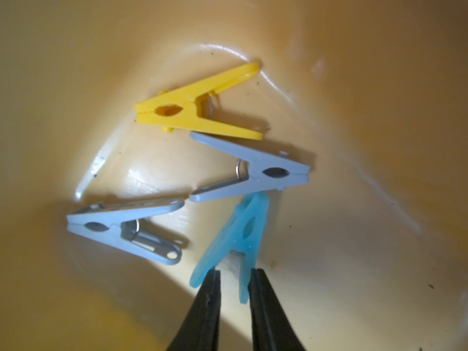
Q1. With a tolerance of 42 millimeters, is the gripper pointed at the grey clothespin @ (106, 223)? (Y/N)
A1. N

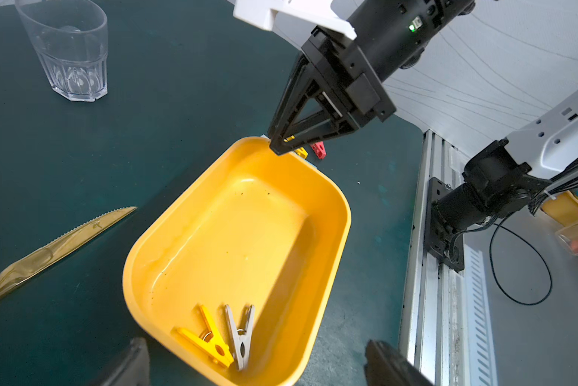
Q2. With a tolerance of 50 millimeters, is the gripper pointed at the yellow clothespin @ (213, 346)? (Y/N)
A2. N

